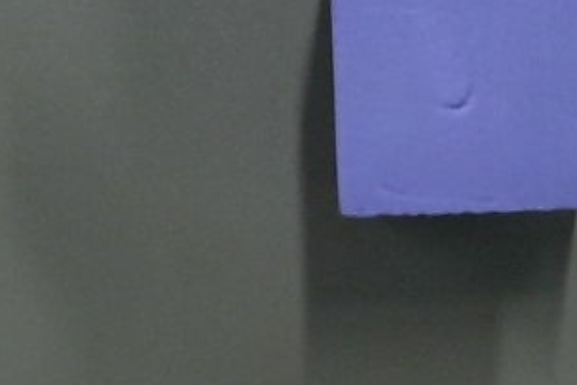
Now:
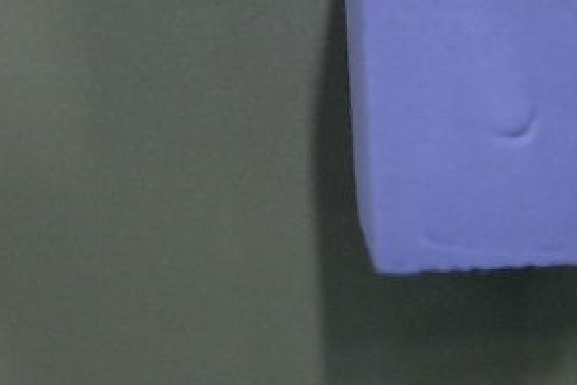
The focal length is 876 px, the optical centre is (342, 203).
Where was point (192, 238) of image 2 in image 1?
[196, 211]
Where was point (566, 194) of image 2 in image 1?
[498, 156]
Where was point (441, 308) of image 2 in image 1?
[411, 277]
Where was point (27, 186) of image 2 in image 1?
[56, 164]
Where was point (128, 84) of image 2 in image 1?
[144, 78]
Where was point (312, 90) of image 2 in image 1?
[301, 85]
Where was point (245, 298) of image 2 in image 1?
[241, 265]
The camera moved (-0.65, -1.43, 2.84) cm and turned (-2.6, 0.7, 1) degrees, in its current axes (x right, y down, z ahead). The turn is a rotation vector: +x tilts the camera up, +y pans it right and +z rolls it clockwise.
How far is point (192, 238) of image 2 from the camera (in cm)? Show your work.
In image 1: (196, 211)
Lens distortion: small
With the camera's turn undone = (196, 211) rotated by (2.6, -0.7, -1) degrees = (185, 174)
Parallax in y = 174 - 238 = -64 px
Pixels from centre = 174 - 203 = -29 px
Depth = (focal length * move down - pixels from centre * move ahead) / parallax = (876 * (-1.43) - (-29) * 2.84) / (-64) = (-1252.68 - (-82.36)) / (-64) = -1170.32 / (-64) = 18.3 cm
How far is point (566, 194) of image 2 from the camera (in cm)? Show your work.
In image 1: (498, 156)
Lens distortion: small
With the camera's turn undone = (498, 156) rotated by (2.6, -0.7, -1) degrees = (486, 114)
Parallax in x = 486 - 566 = -80 px
Pixels from centre = 486 - 342 = 144 px
Depth = (focal length * move right - pixels from centre * move ahead) / parallax = (876 * (-0.65) - 144 * 2.84) / (-80) = (-569.4 - 408.96) / (-80) = -978.36 / (-80) = 12.2 cm
